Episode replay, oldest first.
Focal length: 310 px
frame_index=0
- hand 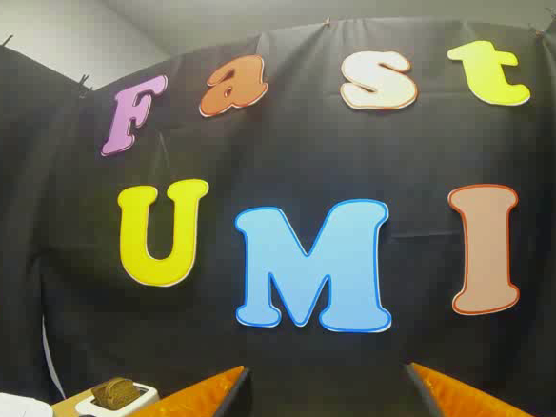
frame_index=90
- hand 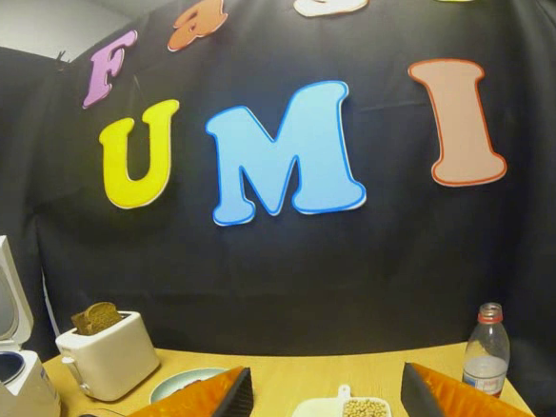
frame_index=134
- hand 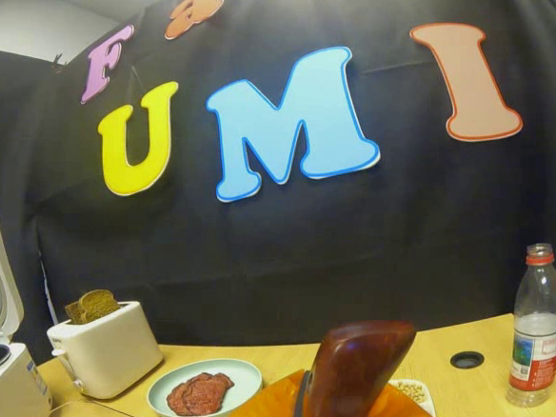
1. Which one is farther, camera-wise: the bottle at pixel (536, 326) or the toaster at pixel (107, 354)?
My answer is the toaster.
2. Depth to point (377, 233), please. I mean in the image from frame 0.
Estimated at 58.9 cm.
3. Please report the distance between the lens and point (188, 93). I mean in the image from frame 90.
I'd say 72.6 cm.
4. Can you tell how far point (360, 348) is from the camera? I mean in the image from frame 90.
Close to 57.1 cm.
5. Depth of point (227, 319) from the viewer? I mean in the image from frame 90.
About 67.4 cm.
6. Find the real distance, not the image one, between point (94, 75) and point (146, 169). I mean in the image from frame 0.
Around 115.7 cm.
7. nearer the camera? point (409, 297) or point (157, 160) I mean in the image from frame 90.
Point (409, 297) is nearer the lens.
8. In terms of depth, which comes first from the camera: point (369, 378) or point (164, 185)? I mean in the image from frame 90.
The nearer one is point (369, 378).
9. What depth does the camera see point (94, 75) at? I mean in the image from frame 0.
It's 136.5 cm away.
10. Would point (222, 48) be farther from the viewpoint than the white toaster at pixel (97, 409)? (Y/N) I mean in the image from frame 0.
Y
